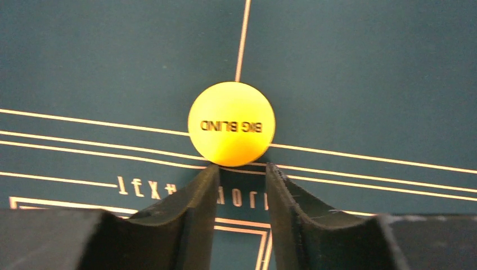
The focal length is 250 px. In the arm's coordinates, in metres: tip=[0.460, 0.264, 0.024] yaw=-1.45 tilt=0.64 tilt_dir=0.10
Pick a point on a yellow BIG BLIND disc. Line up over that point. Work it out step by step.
Yellow BIG BLIND disc: pixel (230, 124)
Going straight down, the gripper lands at: (239, 178)
Error right in the picture ≈ -0.005 m
Error up in the picture ≈ 0.036 m
Picture right, in the arm's axes = (cos(yaw), sin(yaw)) = (cos(-1.45), sin(-1.45)) = (0.121, -0.993)
Picture up, in the arm's axes = (-sin(yaw), cos(yaw)) = (0.993, 0.121)
Move = error right · picture right + error up · picture up = -0.005 · (0.121, -0.993) + 0.036 · (0.993, 0.121) = (0.035, 0.009) m
Target = tip + move = (0.460, 0.264) + (0.035, 0.009) = (0.495, 0.273) m
Distance to move = √(0.035² + 0.009²) = 0.036 m
Lined up to begin with (within 0.02 m)? 0.036 ≥ 0.02, so no
